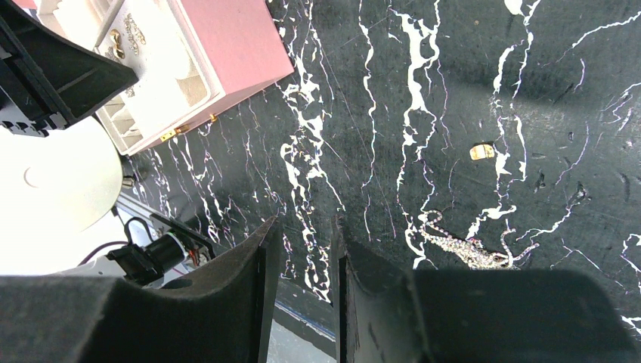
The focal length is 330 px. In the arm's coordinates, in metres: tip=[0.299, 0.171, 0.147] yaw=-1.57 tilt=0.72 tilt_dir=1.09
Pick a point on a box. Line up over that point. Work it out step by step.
Box: at (233, 45)
Spot straight below the gripper: (420, 130)
Gap right in the image ≈ -0.128 m
Gap up in the image ≈ 0.053 m
Image right, in the arm's axes = (cos(yaw), sin(yaw)) = (cos(-1.57), sin(-1.57)) = (0.001, -1.000)
Image up, in the arm's axes = (-sin(yaw), cos(yaw)) = (1.000, 0.001)
Move = gap right × image right + gap up × image up = -0.128 × (0.001, -1.000) + 0.053 × (1.000, 0.001) = (0.053, 0.128) m
Goal = tip + move = (0.299, 0.171) + (0.053, 0.128) = (0.352, 0.299) m
Length of the move = √(0.053² + 0.128²) = 0.139 m
Already lined up (within 0.02 m)? 0.139 ≥ 0.02, so no
